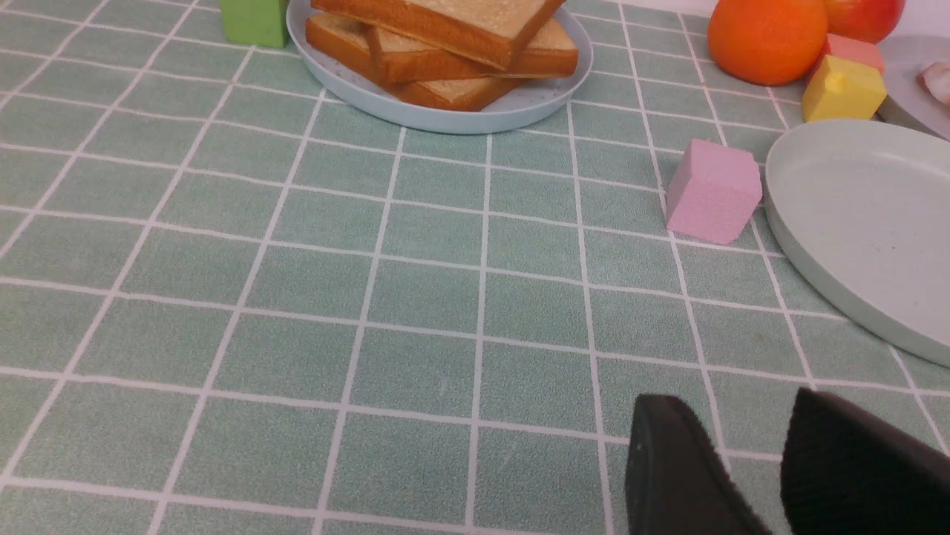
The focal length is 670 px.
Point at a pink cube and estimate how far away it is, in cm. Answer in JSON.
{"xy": [713, 192], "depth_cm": 32.0}
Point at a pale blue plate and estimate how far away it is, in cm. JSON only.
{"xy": [460, 123], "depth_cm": 36.3}
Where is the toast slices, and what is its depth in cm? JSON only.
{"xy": [445, 44], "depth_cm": 35.4}
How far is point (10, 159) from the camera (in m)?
0.301
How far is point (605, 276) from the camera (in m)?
0.310
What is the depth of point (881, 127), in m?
0.411
